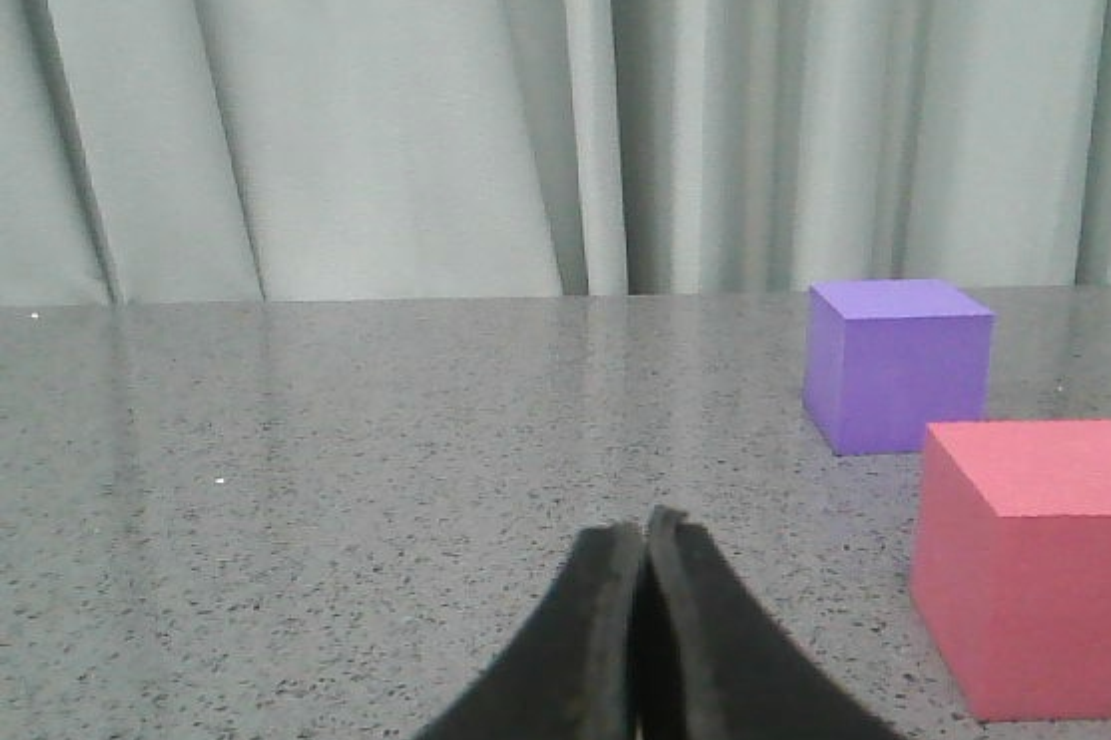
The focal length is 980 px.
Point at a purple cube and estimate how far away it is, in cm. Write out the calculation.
Pixel: (898, 348)
Opposite edges: (806, 367), (988, 367)
Apparent size = 988 - 806 = 182 px
Real size ≈ 7.9 cm
Distance = focal length × real size / apparent size = 980 × 7.9 / 182 = 42.5 cm
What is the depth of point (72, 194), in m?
0.627
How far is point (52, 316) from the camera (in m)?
0.626
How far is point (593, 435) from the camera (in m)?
0.431
